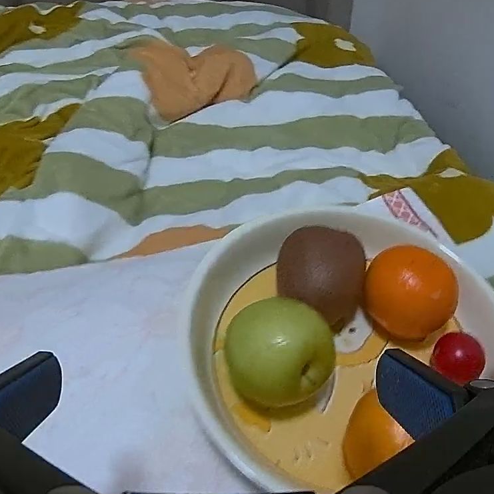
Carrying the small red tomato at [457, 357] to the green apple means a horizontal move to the left in the frame.
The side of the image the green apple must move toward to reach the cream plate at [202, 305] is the left.
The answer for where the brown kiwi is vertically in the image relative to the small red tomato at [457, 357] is up.
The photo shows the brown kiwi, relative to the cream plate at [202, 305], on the right.
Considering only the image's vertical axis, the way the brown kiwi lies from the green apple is up.
